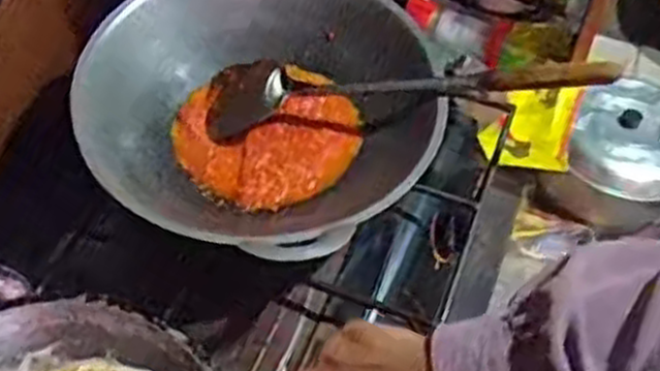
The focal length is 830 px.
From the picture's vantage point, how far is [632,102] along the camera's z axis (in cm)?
163.6

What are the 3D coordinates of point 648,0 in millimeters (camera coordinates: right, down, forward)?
(795, -465, 2149)

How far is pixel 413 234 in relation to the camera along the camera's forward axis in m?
0.87

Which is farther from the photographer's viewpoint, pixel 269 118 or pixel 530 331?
pixel 269 118

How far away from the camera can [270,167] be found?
0.83 metres

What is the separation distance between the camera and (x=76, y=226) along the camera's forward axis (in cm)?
101.0

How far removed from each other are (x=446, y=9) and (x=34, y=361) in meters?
0.75

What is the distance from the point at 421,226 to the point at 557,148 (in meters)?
0.31

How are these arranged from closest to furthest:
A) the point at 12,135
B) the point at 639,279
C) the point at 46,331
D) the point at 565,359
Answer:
the point at 565,359
the point at 639,279
the point at 46,331
the point at 12,135

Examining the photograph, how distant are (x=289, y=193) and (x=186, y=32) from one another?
21.4 cm

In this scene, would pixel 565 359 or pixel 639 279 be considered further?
pixel 639 279

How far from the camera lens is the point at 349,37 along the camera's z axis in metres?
0.90

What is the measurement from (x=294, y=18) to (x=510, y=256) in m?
0.94

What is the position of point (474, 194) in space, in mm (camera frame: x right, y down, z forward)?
(175, 11, 1031)

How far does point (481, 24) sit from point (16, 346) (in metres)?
0.78

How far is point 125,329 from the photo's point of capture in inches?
27.09

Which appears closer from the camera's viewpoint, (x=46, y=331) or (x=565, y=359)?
(x=565, y=359)

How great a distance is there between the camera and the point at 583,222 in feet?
5.52

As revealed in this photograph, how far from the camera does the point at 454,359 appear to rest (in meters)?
0.46

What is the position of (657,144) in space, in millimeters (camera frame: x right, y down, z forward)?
(601, -77, 1584)

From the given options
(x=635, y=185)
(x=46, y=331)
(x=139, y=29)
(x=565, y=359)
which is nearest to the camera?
(x=565, y=359)

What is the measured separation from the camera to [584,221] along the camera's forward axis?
1.68m

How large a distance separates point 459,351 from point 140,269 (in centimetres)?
65.5
